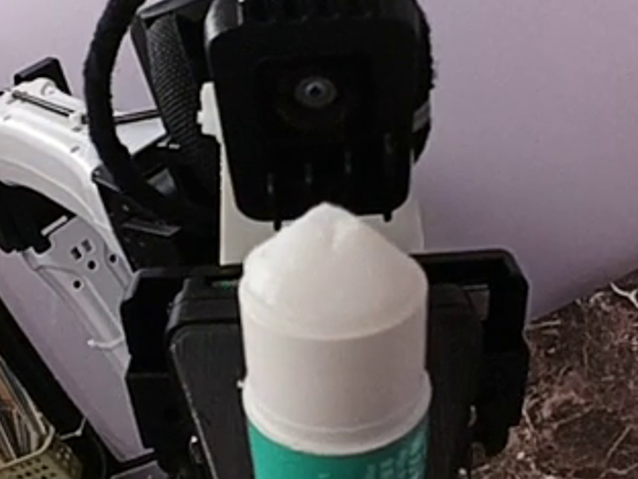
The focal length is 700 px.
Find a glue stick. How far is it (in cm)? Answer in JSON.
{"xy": [335, 300], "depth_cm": 7.0}
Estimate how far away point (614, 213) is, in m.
0.73
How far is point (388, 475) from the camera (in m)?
0.08
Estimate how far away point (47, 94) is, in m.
0.42
